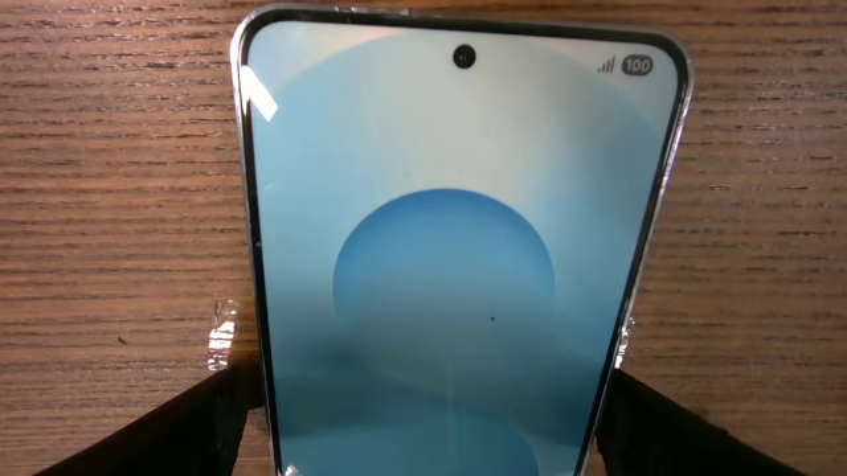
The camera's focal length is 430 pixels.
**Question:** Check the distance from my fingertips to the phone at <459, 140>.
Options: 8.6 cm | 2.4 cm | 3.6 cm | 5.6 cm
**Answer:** 5.6 cm

